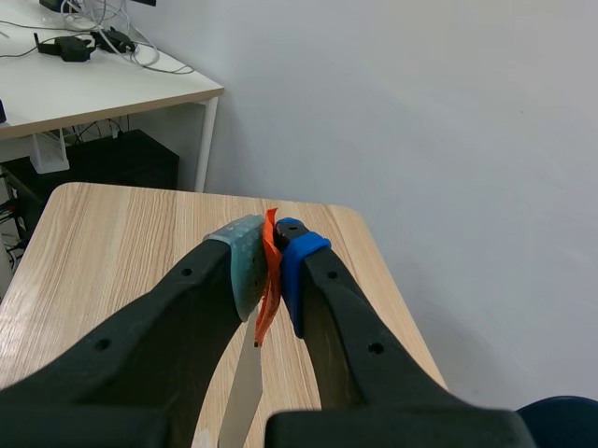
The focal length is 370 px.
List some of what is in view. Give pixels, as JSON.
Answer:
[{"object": "plate", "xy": [245, 391]}]

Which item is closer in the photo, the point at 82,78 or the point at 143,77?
the point at 82,78

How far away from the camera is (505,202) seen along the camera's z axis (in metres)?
0.862

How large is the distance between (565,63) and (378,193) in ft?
1.685

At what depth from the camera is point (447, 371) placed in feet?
3.701

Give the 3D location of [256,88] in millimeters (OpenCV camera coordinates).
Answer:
(-158, -437, 1188)

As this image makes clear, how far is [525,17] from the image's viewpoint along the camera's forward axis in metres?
0.724

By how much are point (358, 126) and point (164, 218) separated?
0.595 metres

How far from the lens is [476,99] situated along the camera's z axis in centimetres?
82.3

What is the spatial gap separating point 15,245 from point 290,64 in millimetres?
1121

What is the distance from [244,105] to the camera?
49.05 inches

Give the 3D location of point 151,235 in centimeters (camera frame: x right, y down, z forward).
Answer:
(-26.5, 2.3, 63.0)

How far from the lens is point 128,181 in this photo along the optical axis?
1225mm

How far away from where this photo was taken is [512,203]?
2.804 feet

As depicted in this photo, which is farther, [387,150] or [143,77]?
[143,77]

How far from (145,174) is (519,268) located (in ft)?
3.899

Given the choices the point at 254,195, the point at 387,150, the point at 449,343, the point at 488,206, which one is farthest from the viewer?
the point at 254,195

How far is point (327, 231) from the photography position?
0.777m
